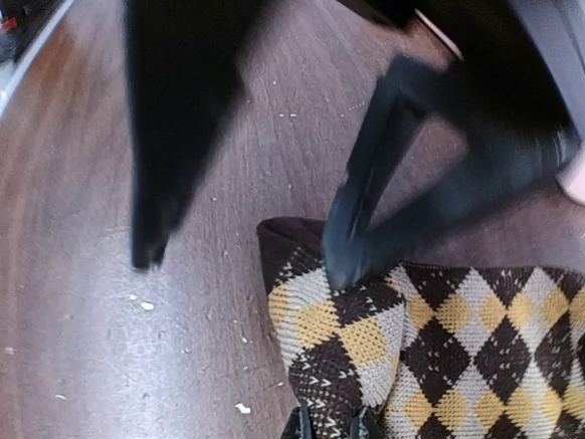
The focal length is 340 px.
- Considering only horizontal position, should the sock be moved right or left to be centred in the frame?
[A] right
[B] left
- B
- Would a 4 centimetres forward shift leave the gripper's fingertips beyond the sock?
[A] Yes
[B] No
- A
